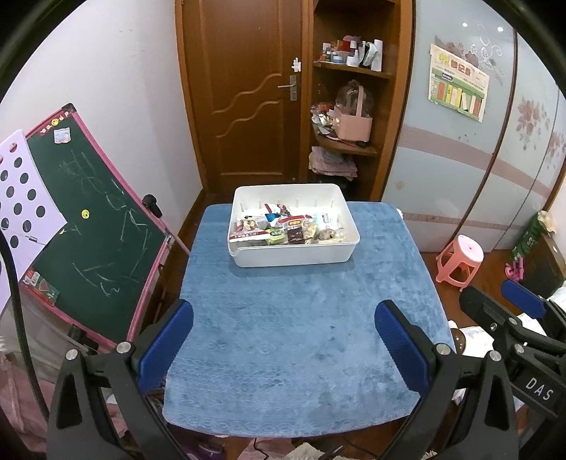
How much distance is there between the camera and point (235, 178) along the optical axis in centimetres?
177.8

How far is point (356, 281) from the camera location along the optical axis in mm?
508

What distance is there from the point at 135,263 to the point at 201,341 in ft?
1.363

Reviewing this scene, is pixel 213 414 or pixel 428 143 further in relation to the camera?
pixel 428 143

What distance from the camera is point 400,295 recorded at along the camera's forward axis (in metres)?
0.470

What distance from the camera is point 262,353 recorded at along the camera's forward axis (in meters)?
0.395

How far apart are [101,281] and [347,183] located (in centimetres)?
136.2

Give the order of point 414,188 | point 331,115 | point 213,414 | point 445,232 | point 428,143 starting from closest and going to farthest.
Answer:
1. point 213,414
2. point 428,143
3. point 414,188
4. point 331,115
5. point 445,232

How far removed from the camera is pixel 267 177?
1760 millimetres

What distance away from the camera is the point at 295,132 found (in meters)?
1.464

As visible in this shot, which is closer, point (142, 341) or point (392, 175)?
point (142, 341)

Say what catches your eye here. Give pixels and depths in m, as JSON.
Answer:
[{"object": "bin", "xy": [294, 257], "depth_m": 0.511}]

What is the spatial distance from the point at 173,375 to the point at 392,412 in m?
0.454

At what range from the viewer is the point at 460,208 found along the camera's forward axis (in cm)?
107.2

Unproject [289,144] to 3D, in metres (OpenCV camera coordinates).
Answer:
(0.066, -0.726, 1.539)

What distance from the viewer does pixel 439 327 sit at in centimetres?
39.8

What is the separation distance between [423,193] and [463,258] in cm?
51.6

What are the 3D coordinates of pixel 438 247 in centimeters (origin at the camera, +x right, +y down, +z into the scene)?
(121.0, 5.5, 135.2)
